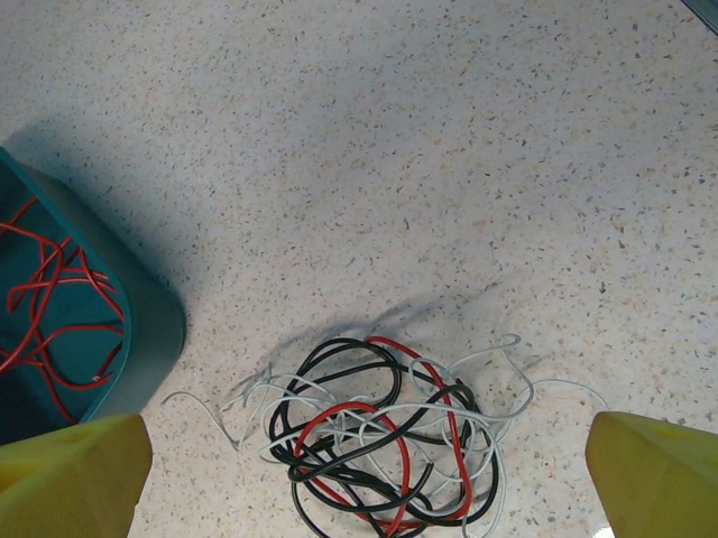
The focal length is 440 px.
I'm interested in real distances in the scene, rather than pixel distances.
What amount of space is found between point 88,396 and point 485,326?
0.300m

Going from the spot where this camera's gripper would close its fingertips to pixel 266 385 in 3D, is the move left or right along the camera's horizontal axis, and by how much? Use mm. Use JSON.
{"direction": "left", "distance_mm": 55}

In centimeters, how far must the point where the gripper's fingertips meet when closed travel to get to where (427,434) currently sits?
18.2

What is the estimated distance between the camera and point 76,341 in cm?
34.6

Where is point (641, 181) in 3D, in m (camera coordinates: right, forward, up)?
(0.158, 0.244, 0.052)

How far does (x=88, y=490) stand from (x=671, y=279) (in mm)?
268

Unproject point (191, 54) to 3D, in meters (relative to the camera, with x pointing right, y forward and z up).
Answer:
(-0.138, 0.356, 0.179)

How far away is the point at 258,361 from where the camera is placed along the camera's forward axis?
11.79 inches

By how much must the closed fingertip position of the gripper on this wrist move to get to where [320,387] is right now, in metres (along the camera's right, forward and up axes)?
(-0.026, 0.173, -0.034)

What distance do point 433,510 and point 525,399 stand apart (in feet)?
0.272

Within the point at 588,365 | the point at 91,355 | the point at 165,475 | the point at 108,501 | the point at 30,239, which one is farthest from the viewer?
the point at 30,239

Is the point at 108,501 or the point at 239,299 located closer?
the point at 108,501

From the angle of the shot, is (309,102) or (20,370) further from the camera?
(20,370)

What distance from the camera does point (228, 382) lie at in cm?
30.4

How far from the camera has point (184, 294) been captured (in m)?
0.325

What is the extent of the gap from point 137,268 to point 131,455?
256mm

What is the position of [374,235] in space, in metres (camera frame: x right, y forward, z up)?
(0.009, 0.287, 0.025)

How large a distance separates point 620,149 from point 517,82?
2.92 inches

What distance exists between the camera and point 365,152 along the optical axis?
297mm

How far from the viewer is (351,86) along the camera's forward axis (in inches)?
12.10

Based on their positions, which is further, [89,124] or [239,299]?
[89,124]

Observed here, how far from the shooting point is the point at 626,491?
0.082 meters

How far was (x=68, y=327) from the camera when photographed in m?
0.348

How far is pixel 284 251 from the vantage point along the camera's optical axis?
0.305m

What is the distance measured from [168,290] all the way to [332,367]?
14.3 cm

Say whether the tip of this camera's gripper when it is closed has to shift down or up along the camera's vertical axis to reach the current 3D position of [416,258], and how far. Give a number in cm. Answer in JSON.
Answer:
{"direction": "up", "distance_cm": 4.4}

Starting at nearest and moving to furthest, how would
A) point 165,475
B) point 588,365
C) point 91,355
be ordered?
point 588,365
point 165,475
point 91,355
